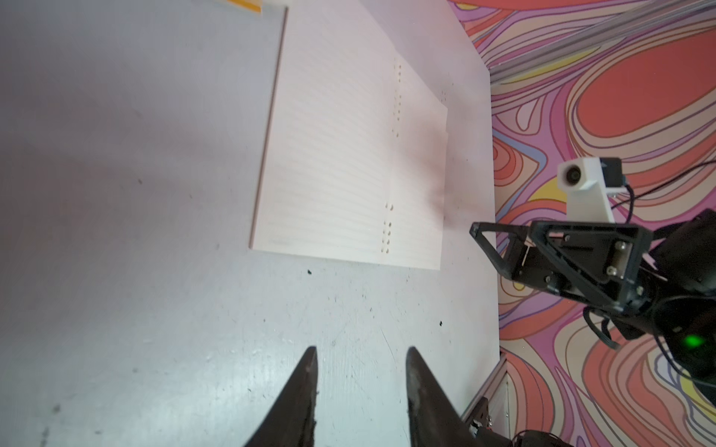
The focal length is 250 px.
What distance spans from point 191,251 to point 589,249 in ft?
1.02

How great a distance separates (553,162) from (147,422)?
810 millimetres

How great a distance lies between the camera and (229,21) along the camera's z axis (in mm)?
165

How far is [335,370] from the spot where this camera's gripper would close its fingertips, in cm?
14.8

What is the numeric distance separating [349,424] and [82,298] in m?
0.22

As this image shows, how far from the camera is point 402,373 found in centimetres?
30.2

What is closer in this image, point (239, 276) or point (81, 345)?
point (81, 345)

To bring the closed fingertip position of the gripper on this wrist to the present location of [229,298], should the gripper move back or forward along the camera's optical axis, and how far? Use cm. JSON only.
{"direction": "forward", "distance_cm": 6.4}

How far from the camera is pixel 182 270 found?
0.463ft

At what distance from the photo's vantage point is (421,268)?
0.34 m

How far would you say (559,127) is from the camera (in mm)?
623

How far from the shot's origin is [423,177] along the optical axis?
0.35 metres

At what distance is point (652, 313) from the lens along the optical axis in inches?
9.77

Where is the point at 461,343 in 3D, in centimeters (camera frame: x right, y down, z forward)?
(17.9, 20.4, 44.1)

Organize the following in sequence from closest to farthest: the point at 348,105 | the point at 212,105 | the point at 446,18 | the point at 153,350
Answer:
1. the point at 153,350
2. the point at 212,105
3. the point at 348,105
4. the point at 446,18

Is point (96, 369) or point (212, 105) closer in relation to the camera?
point (96, 369)

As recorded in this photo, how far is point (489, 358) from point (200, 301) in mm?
611

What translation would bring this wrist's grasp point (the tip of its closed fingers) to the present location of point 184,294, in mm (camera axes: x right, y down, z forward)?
(-99, -11, 46)

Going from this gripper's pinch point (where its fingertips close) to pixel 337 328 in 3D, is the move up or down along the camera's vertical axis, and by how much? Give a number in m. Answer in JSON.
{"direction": "down", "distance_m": 0.041}

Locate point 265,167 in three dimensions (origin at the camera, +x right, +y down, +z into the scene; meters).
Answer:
(-0.067, -0.036, 0.180)

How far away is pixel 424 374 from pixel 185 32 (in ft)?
0.67

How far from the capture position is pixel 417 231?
33.6 centimetres

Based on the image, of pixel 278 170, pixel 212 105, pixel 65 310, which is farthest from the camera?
pixel 278 170

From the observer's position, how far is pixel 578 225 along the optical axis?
21.0cm

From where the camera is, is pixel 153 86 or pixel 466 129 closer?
pixel 153 86

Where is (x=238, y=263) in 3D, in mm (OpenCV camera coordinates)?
(-79, 27, 164)

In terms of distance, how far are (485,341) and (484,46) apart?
2.171ft
